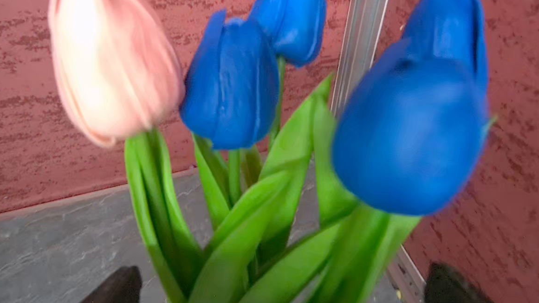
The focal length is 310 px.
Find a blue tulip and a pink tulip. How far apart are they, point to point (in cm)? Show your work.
Blue tulip: at (227, 108), depth ~ 9.8 cm
Pink tulip: at (115, 62), depth ~ 8.4 cm
Offset across the image ~ 3.0 cm
Depth offset = 9.8 - 8.4 = 1.4 cm
Distance = sqrt(offset across the image**2 + depth offset**2) = sqrt(3.0**2 + 1.4**2) = 3.3 cm
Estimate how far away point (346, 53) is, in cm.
43.0
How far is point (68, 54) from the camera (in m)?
0.082
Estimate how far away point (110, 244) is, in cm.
35.9
